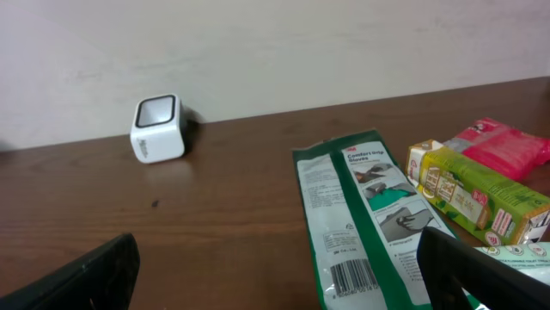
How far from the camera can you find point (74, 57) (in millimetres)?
556

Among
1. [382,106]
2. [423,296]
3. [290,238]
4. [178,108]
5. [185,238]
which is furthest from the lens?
[382,106]

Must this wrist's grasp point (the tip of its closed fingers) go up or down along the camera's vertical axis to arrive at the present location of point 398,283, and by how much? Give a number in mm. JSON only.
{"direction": "down", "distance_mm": 74}

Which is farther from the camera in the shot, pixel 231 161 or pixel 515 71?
pixel 515 71

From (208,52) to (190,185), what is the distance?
277 mm

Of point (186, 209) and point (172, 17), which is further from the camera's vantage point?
point (172, 17)

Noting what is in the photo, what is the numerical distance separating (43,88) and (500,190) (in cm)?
79.4

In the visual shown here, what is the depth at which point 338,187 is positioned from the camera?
355 millimetres

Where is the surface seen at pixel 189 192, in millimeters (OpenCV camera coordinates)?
(-125, 58, 419)

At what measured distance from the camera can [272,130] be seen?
554 mm

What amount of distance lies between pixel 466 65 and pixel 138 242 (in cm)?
67.7

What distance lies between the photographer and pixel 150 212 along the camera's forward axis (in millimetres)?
393

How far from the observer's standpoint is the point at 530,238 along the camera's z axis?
0.771ft

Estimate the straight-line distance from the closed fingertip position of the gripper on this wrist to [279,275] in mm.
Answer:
201

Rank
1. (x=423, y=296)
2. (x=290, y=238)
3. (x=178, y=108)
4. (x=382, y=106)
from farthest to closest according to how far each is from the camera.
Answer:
(x=382, y=106) → (x=178, y=108) → (x=290, y=238) → (x=423, y=296)

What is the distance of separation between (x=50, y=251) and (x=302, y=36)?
1.722 ft

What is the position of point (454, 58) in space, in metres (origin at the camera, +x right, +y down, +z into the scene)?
(0.371, -0.193, 0.564)

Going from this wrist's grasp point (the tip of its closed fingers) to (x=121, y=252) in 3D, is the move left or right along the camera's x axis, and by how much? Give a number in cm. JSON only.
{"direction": "left", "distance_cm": 4.6}

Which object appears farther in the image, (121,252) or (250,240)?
(250,240)

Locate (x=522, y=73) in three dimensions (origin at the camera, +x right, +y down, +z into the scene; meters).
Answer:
(0.526, -0.168, 0.580)

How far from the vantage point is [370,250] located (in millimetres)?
267

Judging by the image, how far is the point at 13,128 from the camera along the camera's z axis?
642 mm

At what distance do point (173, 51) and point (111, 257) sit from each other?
0.548 m

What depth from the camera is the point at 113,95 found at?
1.963ft

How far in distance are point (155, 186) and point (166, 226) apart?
10.5 cm

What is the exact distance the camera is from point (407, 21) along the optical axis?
1.728 feet

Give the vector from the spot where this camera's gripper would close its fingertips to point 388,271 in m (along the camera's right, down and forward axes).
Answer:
(0.102, 0.069, 0.150)
